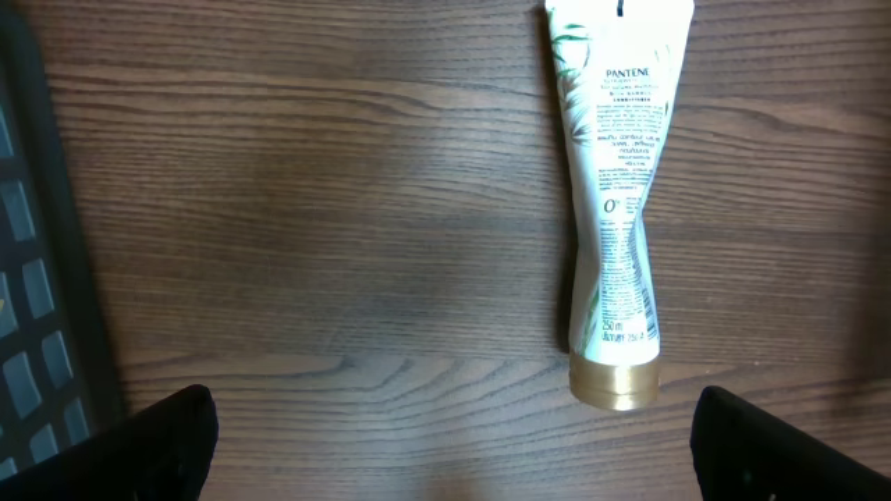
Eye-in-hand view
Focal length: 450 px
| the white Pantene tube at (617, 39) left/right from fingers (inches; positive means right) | 3.3 |
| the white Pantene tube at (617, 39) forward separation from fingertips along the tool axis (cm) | 17.4 |
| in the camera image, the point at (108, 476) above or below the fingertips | below |
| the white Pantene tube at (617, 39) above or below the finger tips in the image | above |
